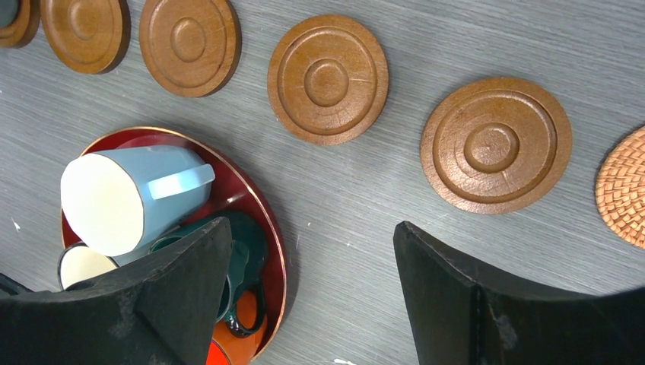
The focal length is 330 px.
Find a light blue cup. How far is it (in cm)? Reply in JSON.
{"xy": [133, 189], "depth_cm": 24.0}
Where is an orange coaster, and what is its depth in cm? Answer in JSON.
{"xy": [328, 81], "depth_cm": 29.0}
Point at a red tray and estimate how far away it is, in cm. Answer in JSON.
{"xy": [236, 194], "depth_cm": 34.3}
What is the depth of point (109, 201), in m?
0.25
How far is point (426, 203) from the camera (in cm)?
29.6
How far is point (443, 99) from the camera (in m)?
0.27
